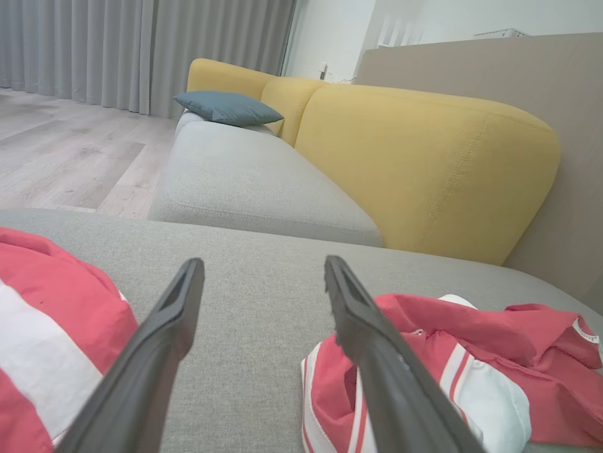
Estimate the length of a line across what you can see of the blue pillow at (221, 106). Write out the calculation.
Physical size ≈ 64.1 cm
Edges: (174, 97), (282, 118)
Apparent size = √((282 − 174)² + (118 − 97)²) = 110 px
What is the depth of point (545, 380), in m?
0.26
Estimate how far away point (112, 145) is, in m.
2.06
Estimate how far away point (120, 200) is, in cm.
133.9
